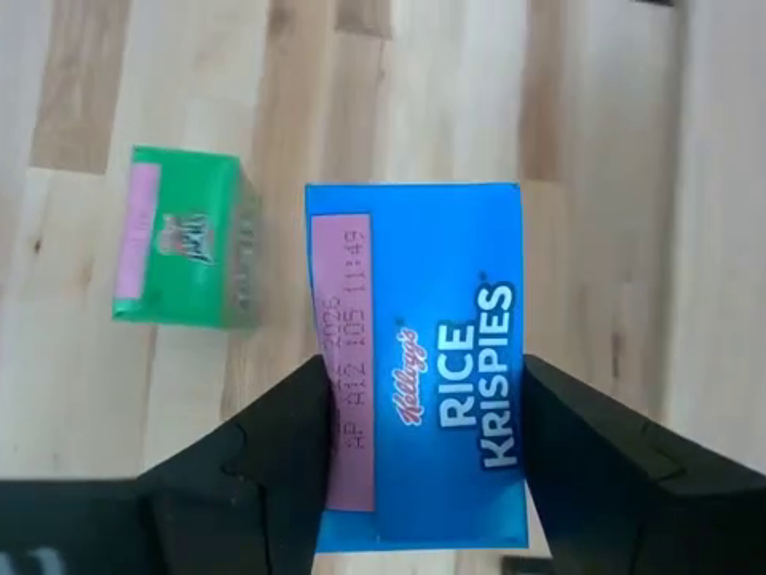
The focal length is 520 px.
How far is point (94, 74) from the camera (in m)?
0.324
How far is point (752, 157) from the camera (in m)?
0.368
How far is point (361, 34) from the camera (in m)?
0.344
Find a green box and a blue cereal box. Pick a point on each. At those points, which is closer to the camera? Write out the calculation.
Green box: at (184, 285), depth ≈ 20.1 cm
Blue cereal box: at (415, 246), depth ≈ 9.6 cm
Compare the depths: 9.6 < 20.1
Closer: blue cereal box
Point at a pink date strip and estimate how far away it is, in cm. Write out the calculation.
Position in the image: (340, 232)
Edges: (340, 216), (348, 510)
Apparent size = sqrt((348 - 340)^2 + (510 - 216)^2) = 294 px
True size ≈ 5.5 cm
Depth = focal length * true size / apparent size = 520 * 5.5 / 294 = 9.7 cm
